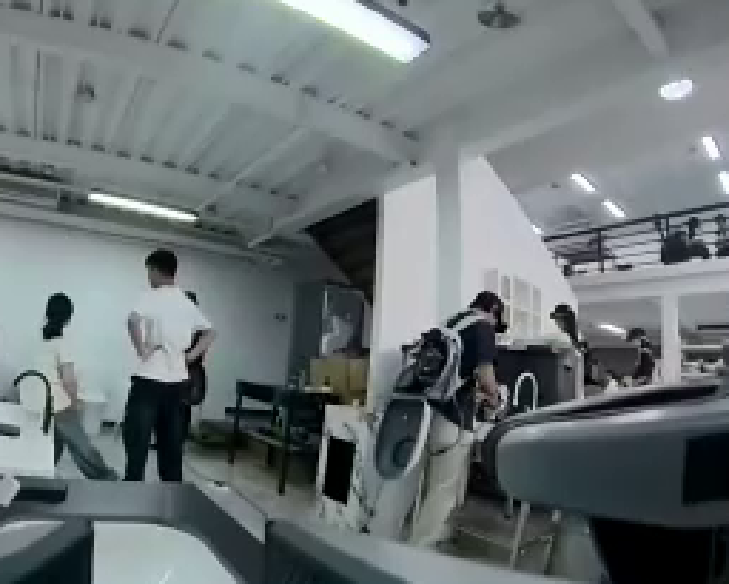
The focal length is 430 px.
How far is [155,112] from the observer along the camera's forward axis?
10.124ft

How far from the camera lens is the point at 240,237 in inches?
200.70

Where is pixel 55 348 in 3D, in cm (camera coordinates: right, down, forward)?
(-178.0, 33.3, 205.6)

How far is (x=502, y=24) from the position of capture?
6.254 ft

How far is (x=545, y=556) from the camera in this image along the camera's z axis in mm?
2329

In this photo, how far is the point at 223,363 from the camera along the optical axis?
4.884 meters

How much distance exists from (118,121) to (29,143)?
99.4 cm

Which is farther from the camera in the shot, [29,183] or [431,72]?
[29,183]

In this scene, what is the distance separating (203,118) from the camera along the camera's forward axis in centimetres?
326.7

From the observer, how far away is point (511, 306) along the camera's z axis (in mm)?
4998

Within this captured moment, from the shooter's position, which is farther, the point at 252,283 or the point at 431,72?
the point at 252,283

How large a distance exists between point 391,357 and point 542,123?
2161mm

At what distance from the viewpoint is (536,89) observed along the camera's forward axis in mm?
2888

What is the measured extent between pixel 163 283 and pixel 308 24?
184.0 cm

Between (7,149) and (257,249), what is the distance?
304.0cm

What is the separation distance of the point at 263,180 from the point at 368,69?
2024mm

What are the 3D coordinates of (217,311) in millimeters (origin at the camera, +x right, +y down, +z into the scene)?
(-1693, 229, 4883)

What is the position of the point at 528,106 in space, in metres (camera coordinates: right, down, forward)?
(1.132, -1.193, 2.924)

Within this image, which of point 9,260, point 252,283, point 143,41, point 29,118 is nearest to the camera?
point 143,41

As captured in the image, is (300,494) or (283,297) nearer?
(300,494)

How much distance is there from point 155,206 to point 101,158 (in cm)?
80.0

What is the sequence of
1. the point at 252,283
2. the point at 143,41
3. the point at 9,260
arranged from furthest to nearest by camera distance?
the point at 252,283
the point at 9,260
the point at 143,41

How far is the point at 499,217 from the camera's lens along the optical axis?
503.6 centimetres
